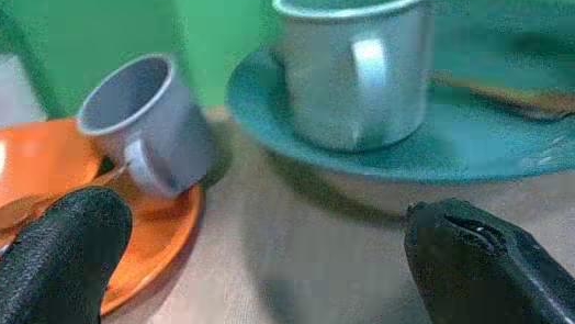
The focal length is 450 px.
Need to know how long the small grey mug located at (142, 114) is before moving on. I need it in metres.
I'd guess 0.101 metres.
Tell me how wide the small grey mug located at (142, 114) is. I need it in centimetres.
About 6.8 centimetres, judging by the image.
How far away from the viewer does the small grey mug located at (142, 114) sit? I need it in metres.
It's 0.269 metres away.
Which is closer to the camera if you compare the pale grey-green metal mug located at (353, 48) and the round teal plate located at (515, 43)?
The pale grey-green metal mug is closer.
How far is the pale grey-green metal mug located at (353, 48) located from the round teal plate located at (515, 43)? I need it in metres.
Approximately 0.149 metres.
